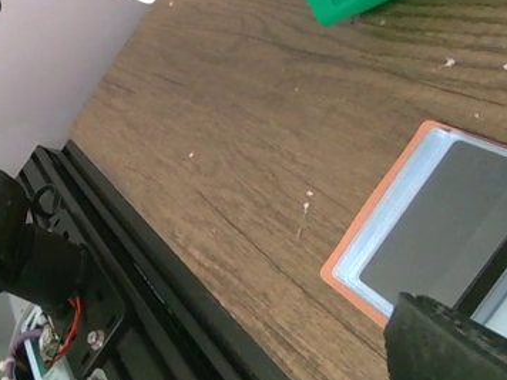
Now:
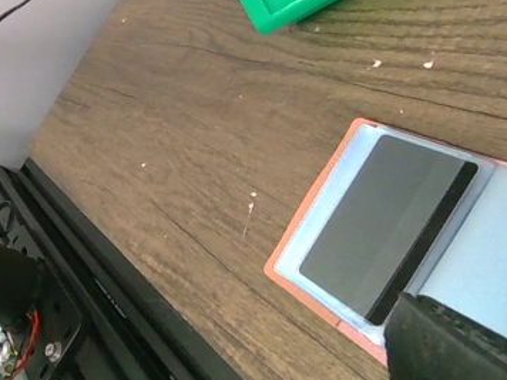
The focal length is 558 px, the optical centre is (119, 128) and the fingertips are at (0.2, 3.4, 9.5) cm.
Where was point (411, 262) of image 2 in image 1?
[486, 279]
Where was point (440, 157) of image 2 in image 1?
out of view
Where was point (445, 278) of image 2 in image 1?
out of view
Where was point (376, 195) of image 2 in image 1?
[448, 204]
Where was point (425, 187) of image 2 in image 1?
[504, 199]
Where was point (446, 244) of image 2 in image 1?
out of view
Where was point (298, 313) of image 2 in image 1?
[356, 322]
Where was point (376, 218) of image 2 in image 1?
[447, 229]
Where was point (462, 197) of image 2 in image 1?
out of view
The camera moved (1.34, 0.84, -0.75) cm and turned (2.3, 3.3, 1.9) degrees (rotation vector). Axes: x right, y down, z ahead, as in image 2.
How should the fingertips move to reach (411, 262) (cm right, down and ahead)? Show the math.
In image 1: (486, 279)
Lens distortion: small
Without the rotation = (486, 279) rotated by (-2.3, -3.3, -1.9) degrees = (450, 286)
Disparity in x = 450 - 411 = 39 px
Pixels from centre = 450 - 119 = 331 px
Depth = (focal length * move right - pixels from centre * move ahead) / disparity = (558 * 1.34 - 331 * (-0.75)) / 39 = (747.72 - (-248.25)) / 39 = 995.97 / 39 = 25.5 cm
Right of the camera ~ 13.5 cm
Down from the camera ~ 6.2 cm
Offset = (right, down, depth) - fingertips = (13.5, 6.2, 25.5) - (0.2, 3.4, 9.5) = (13.3, 2.8, 16.0) cm
Between the fingers? no
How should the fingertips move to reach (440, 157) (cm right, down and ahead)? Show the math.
In image 1: out of view, so can't triangulate
Depth ~ 26.1 cm
Right of the camera ~ 15.2 cm
Down from the camera ~ 1.4 cm
Offset = (right, down, depth) - fingertips = (15.2, 1.4, 26.1) - (0.2, 3.4, 9.5) = (15.0, -2.0, 16.6) cm
Between the fingers? no
